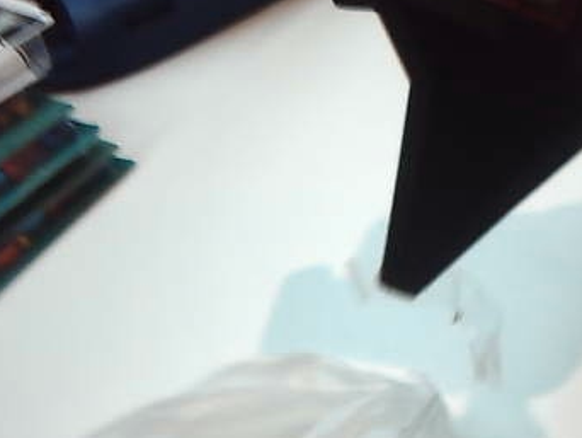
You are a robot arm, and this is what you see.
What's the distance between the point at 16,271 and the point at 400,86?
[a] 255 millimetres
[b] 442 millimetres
[a]
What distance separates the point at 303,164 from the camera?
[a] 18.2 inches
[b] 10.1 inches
[a]
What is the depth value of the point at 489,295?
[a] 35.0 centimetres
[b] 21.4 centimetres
[a]
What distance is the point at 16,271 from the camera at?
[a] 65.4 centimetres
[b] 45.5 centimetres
[b]
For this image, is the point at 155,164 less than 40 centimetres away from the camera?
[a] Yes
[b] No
[b]
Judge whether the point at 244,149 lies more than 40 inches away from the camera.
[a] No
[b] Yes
[a]
